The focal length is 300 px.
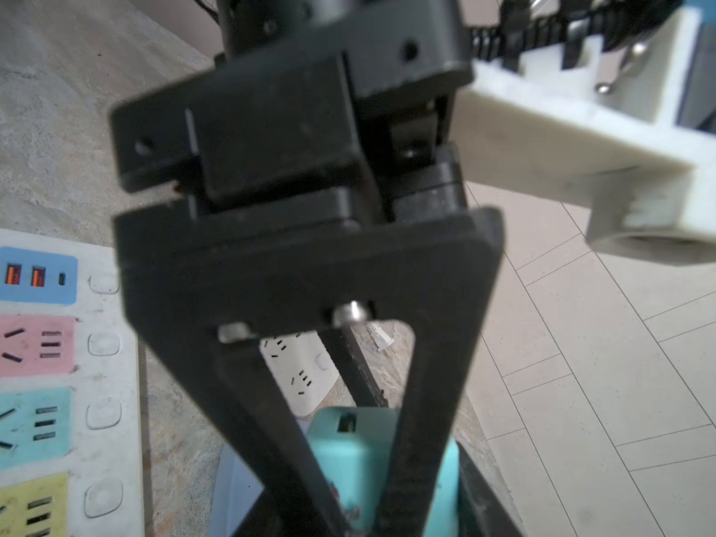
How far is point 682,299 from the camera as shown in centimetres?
46.4

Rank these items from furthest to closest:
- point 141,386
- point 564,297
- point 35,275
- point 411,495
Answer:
point 564,297 → point 141,386 → point 35,275 → point 411,495

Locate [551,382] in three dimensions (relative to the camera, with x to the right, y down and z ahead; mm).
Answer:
(376, 209, 557)

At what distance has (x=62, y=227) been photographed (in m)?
0.246

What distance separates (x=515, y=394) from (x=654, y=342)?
0.243 m

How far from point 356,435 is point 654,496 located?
67.6cm

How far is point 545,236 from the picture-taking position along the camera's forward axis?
0.606 m

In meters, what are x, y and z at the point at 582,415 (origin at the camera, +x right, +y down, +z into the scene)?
(0.412, 0.251, 0.518)

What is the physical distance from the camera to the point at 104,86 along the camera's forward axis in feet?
1.148

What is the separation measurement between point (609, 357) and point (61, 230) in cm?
74.8

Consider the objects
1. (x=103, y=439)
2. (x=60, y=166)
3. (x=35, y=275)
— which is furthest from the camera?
(x=60, y=166)

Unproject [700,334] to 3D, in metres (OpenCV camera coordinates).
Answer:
(0.537, 0.096, 0.445)

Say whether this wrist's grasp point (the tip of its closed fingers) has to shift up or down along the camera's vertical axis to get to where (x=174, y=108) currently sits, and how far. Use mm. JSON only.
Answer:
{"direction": "up", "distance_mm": 81}

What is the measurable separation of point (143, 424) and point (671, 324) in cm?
71.1

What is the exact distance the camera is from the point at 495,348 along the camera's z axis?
24.88 inches

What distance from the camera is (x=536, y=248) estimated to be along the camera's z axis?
0.612 meters

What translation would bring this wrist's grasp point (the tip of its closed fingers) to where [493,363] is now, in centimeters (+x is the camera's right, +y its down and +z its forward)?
(29.2, 13.8, 53.9)

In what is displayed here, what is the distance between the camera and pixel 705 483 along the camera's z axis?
1.355 feet

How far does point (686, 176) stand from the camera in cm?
6.7

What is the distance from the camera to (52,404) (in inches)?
6.57

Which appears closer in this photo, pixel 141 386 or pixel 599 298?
pixel 141 386

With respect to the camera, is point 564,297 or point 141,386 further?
point 564,297

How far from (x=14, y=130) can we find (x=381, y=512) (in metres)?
0.376

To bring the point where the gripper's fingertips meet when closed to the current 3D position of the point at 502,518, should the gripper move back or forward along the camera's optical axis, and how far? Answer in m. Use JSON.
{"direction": "back", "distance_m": 0.032}

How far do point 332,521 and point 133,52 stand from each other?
1.776 ft

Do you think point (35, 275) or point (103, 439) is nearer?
point (103, 439)

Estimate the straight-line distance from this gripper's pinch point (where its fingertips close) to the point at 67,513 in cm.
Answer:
17.0
